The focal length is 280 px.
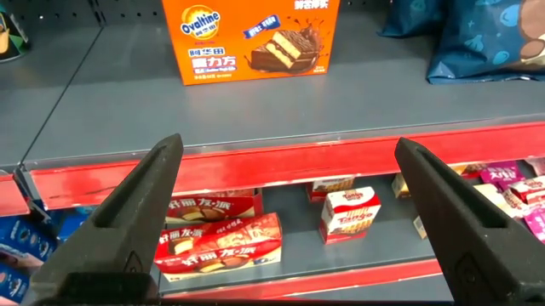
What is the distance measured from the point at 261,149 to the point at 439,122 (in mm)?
184

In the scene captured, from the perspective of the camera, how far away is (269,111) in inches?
11.81

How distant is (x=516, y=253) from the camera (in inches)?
2.71

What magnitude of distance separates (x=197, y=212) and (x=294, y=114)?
1.285 feet

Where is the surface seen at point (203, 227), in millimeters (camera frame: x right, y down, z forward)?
(-130, 143, 529)

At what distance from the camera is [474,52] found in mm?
307

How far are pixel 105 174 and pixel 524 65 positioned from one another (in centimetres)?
44.8

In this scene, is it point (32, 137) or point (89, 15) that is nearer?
point (32, 137)

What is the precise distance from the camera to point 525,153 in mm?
299

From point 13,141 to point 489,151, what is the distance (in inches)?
18.75

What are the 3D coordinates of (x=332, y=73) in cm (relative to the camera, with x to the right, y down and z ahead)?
(7.6, -9.9, 35.3)

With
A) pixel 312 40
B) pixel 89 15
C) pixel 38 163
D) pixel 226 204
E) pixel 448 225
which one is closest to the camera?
pixel 448 225

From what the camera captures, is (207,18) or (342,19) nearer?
(207,18)

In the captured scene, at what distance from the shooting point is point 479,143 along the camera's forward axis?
0.942 feet

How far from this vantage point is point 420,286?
61.2 centimetres

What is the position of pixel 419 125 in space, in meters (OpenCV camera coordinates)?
(0.149, -0.027, 0.283)

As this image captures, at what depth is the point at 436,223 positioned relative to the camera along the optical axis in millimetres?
94

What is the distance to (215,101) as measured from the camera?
309 mm

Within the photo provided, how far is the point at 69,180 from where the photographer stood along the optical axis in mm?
252

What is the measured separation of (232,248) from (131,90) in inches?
12.72

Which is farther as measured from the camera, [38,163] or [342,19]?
[342,19]

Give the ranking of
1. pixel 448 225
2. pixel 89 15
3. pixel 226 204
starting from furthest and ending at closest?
1. pixel 226 204
2. pixel 89 15
3. pixel 448 225

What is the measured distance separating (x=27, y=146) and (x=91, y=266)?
0.27 metres
